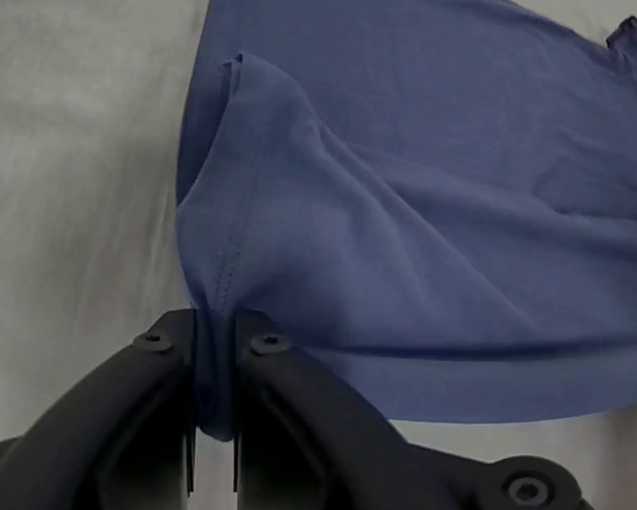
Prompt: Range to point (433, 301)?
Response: In camera coordinates, point (433, 301) has a depth of 18.6 centimeters.

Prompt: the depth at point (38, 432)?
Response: In this image, the depth of point (38, 432) is roughly 5.9 centimeters.

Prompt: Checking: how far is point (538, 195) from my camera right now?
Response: Point (538, 195) is at a depth of 25.0 centimeters.

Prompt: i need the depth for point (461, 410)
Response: Point (461, 410) appears at a camera distance of 18.3 centimeters.

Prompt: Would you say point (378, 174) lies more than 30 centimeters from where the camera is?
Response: No.

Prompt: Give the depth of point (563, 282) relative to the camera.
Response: Point (563, 282) has a depth from the camera of 22.9 centimeters.

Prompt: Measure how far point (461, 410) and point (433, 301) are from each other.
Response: Taking depth into account, point (461, 410) and point (433, 301) are 5.1 centimeters apart.

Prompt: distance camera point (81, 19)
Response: The distance from the camera to point (81, 19) is 17.3 centimeters.

